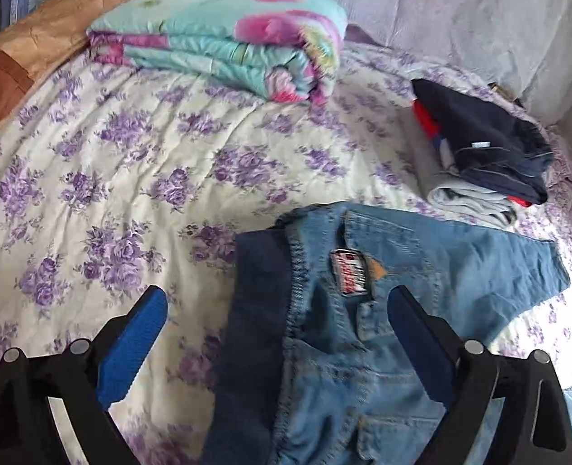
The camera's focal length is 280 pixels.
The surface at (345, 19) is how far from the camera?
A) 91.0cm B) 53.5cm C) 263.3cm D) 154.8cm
B

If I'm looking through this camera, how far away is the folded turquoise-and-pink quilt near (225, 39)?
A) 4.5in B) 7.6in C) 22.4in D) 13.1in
D

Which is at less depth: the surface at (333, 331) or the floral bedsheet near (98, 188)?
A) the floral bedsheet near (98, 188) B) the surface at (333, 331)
B

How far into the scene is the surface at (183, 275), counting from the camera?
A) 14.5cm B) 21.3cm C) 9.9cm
B

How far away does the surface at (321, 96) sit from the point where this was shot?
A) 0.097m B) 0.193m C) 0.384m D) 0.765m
C

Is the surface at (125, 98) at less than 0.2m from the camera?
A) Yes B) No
B

